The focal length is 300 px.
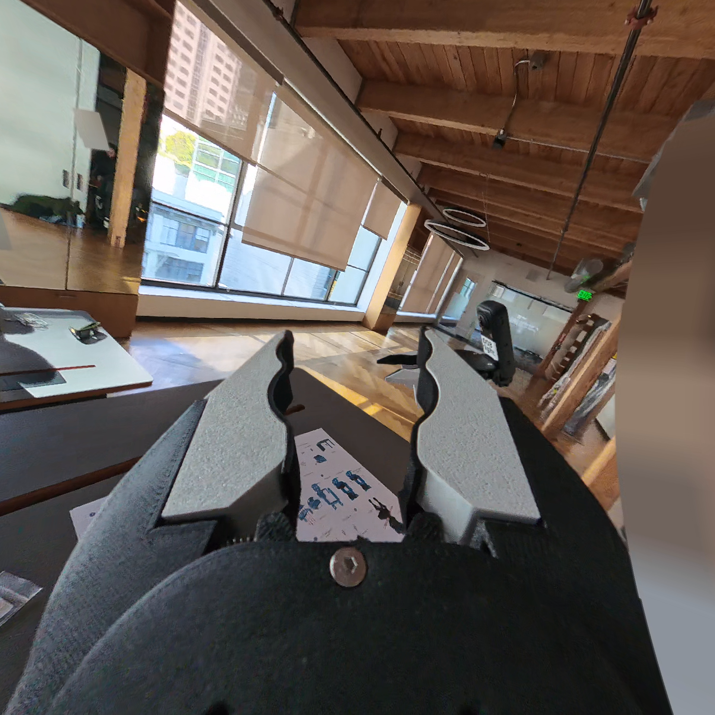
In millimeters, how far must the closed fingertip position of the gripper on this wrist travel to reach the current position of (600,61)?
3655

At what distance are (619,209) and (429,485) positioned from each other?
6.345 m

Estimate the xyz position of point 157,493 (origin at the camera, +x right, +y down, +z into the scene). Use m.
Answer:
(-0.044, 0.030, 0.066)

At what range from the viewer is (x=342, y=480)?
21.63 inches

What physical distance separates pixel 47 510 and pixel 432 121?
4541 mm

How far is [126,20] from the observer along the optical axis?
6.770 feet

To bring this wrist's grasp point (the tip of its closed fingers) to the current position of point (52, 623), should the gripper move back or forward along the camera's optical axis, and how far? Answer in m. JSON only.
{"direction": "back", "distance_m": 0.105}

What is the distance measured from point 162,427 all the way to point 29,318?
1.485 metres

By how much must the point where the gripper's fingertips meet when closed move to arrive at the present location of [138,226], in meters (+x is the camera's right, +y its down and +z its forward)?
(-1.757, -1.035, 2.253)

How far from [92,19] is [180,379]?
2456 mm

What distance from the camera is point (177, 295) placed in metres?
3.335

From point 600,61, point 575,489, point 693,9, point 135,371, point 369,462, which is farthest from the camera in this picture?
point 600,61

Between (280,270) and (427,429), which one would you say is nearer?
(427,429)

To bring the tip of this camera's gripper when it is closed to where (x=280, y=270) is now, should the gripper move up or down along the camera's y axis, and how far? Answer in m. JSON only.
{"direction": "up", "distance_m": 1.356}

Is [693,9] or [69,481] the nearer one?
[69,481]

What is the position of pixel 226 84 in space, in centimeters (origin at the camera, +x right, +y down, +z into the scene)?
(-124.1, -259.6, 285.1)

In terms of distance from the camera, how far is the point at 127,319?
2.668 m

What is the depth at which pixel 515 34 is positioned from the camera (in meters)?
2.027

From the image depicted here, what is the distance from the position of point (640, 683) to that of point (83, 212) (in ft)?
10.043

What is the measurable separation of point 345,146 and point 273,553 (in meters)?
5.241

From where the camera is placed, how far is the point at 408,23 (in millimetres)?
2360

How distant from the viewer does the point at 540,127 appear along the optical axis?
3.009m

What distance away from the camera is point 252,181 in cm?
362.0

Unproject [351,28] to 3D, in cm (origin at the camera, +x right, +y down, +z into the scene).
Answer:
(-5.3, -285.4, 260.3)

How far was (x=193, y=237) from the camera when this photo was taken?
3.468 metres

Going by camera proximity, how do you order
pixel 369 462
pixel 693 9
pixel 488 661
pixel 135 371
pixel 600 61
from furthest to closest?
pixel 600 61 > pixel 693 9 > pixel 135 371 > pixel 369 462 > pixel 488 661

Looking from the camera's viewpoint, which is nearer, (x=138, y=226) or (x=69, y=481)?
(x=69, y=481)
